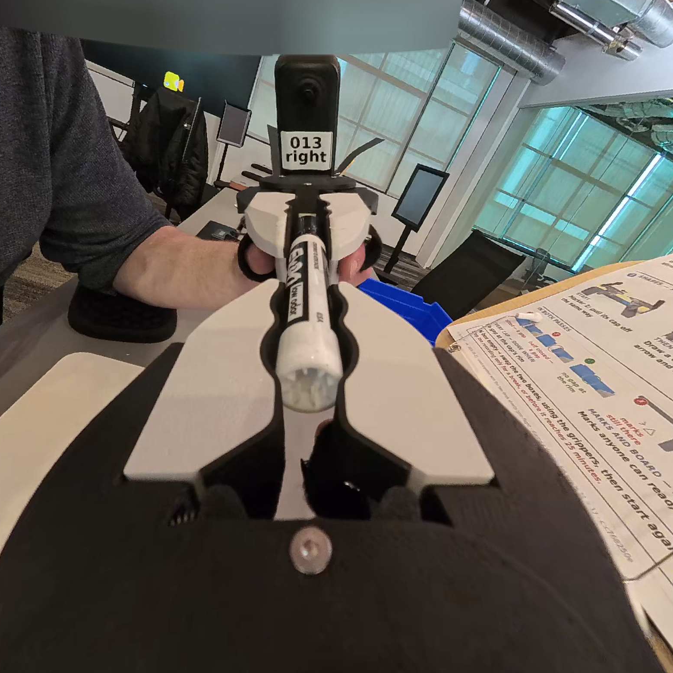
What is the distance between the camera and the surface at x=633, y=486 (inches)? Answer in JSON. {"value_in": 8.4}
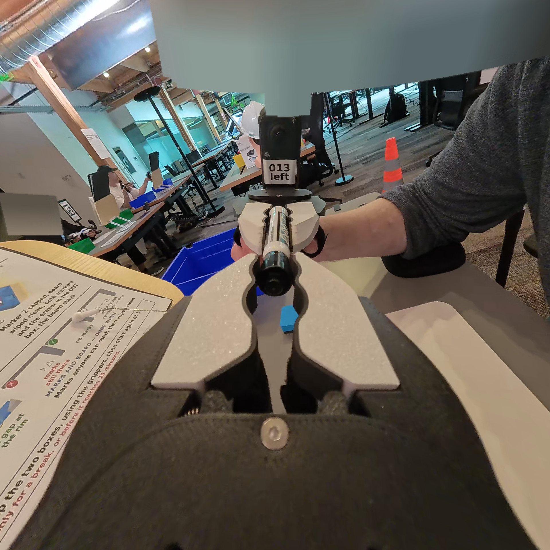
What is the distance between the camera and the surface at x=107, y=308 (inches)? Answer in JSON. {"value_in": 10.6}
